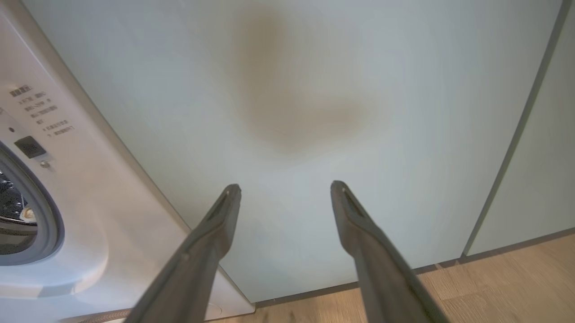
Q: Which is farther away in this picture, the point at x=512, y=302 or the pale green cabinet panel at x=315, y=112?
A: The point at x=512, y=302
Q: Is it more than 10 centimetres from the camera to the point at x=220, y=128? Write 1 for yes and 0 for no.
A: 1
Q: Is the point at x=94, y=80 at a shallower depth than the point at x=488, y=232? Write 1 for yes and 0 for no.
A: 1
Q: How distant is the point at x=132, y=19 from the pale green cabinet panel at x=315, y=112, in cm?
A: Approximately 15.8 centimetres
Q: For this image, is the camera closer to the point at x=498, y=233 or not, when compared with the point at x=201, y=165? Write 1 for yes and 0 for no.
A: 0
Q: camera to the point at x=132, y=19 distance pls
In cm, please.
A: Approximately 15.0 centimetres
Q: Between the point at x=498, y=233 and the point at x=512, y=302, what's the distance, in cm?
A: Approximately 16.4 centimetres
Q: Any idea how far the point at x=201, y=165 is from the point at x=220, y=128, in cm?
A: Approximately 4.9 centimetres
